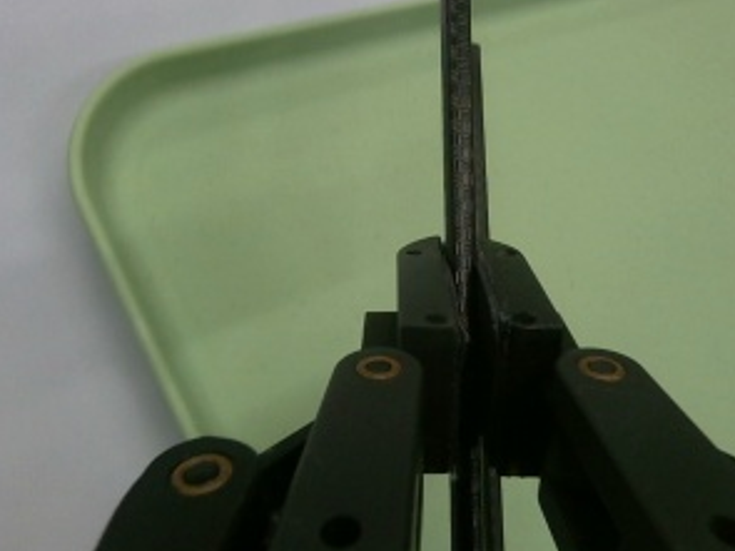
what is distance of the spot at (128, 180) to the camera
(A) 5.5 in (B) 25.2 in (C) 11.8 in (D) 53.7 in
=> (A)
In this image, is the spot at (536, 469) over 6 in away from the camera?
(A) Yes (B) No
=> (B)
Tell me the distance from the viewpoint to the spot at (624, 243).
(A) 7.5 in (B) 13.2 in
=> (A)
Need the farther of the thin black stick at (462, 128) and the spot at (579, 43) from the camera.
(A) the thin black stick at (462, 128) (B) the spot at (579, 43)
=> (B)
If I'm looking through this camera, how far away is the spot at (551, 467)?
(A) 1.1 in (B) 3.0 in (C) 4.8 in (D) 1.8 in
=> (B)
